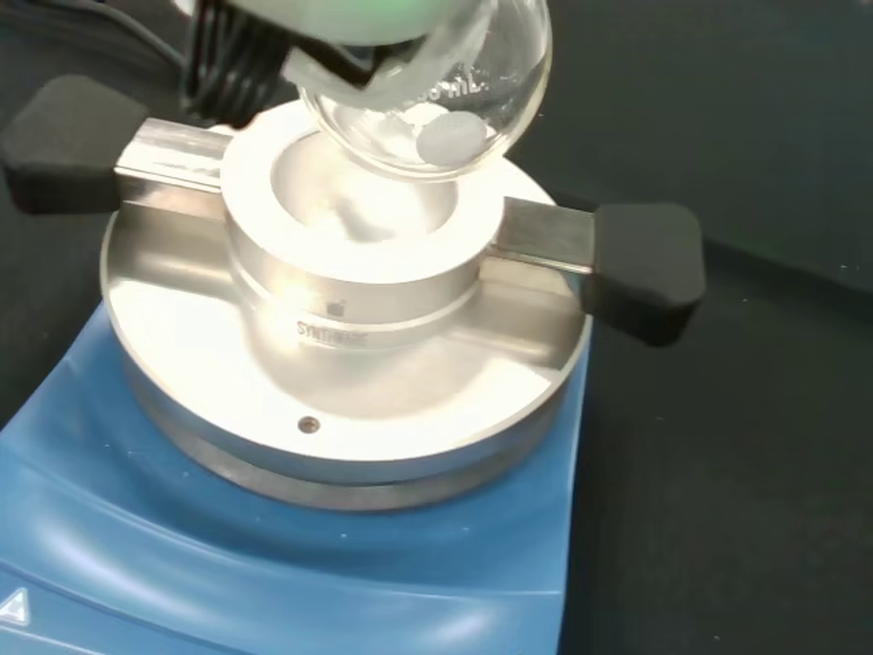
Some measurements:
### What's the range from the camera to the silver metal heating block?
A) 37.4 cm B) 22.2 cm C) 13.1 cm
B)

